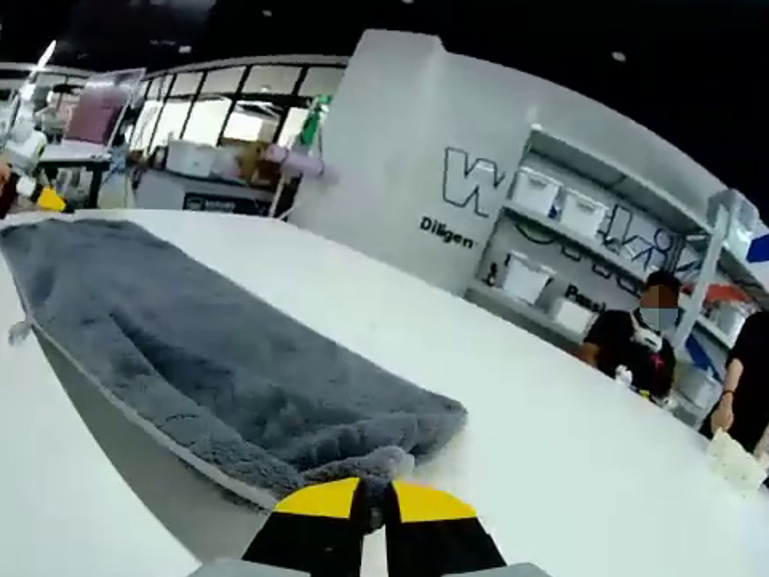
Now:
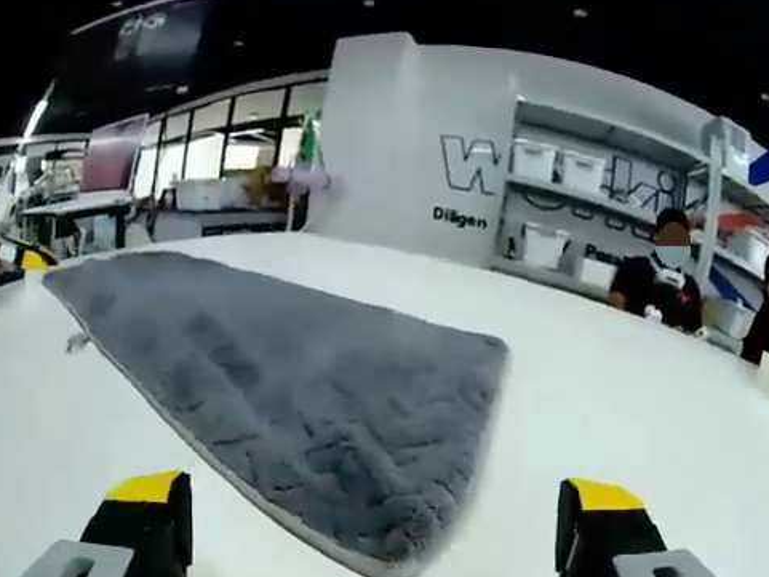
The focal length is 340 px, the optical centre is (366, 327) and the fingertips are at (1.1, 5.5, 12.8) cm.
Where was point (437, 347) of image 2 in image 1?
[376, 395]
